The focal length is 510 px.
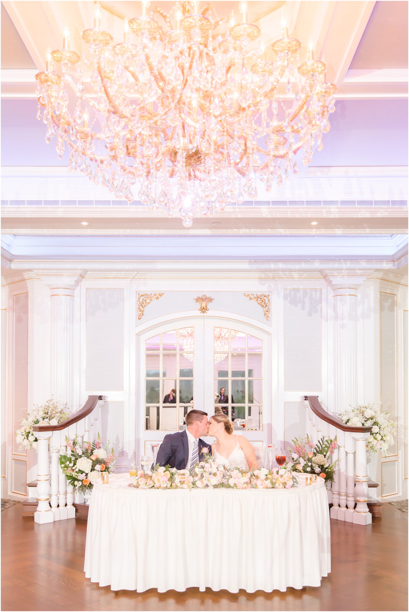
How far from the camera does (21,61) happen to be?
9.50 ft

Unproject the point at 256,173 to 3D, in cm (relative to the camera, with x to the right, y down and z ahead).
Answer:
(31, -78, 299)

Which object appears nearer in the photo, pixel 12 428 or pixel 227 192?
pixel 227 192

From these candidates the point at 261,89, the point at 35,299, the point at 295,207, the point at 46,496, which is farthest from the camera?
the point at 35,299

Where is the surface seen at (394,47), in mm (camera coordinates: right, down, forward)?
(1029, -1400, 2750)

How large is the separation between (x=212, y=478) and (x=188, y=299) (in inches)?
137

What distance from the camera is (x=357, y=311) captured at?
6.79 meters

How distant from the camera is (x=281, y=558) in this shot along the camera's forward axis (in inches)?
146

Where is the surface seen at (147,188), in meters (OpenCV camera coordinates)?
(-0.33, -0.68, 2.94)

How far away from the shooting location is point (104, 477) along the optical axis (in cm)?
397

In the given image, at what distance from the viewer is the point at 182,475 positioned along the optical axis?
3920 millimetres

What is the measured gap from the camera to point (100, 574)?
3.78 m

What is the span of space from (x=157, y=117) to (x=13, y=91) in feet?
3.82

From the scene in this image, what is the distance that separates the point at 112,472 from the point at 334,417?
2802 mm

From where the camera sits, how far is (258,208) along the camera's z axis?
447 centimetres

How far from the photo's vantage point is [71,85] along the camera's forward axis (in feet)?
8.25

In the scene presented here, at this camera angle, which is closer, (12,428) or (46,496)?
(46,496)

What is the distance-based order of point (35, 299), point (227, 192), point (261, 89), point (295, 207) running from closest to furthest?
1. point (261, 89)
2. point (227, 192)
3. point (295, 207)
4. point (35, 299)

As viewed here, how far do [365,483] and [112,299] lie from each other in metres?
3.92

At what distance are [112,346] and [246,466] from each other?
10.0 feet

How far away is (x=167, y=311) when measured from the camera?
696cm

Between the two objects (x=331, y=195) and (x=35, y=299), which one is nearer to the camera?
(x=331, y=195)

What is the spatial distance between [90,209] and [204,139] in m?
2.14
